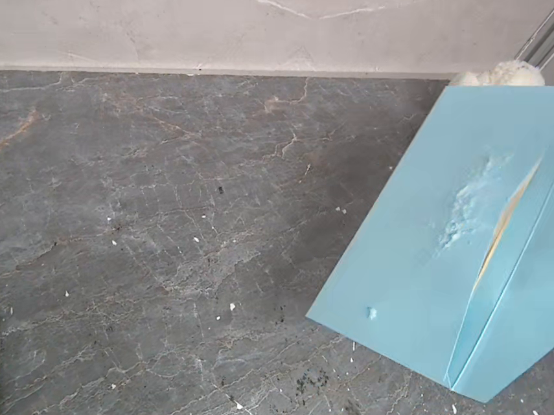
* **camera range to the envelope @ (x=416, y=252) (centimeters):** 27.1
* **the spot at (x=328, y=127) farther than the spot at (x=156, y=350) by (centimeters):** 23.3
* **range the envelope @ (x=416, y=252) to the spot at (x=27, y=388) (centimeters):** 27.1
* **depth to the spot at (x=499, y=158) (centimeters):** 28.4
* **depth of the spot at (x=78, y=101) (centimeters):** 45.2
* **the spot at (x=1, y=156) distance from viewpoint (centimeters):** 38.2
